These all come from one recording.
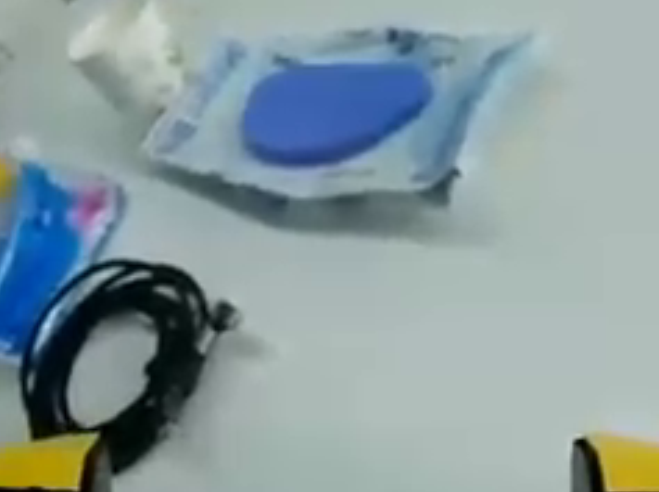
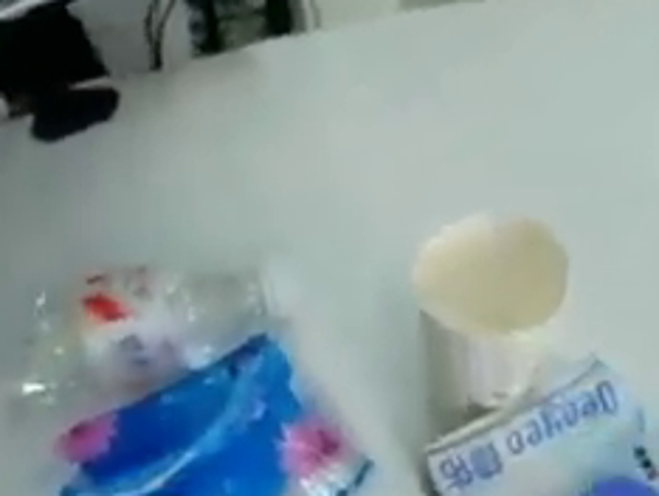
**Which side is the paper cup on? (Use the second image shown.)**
Right

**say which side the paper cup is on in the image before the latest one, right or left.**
Left

